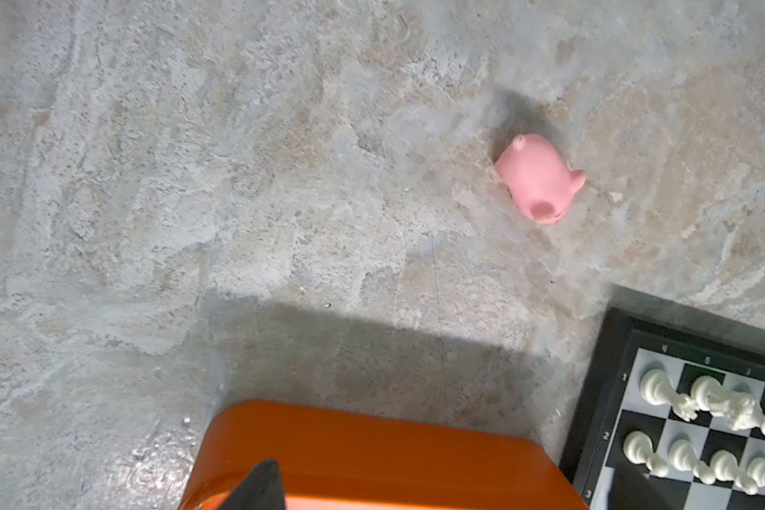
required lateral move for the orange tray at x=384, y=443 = left
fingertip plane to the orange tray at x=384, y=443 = 94 mm
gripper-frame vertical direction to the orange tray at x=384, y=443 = down
